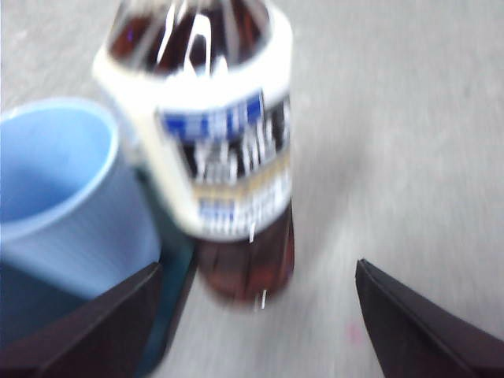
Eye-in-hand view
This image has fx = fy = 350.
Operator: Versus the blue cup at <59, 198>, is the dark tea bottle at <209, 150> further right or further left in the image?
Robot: right
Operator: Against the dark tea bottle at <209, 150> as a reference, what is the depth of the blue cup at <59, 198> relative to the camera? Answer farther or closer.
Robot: farther
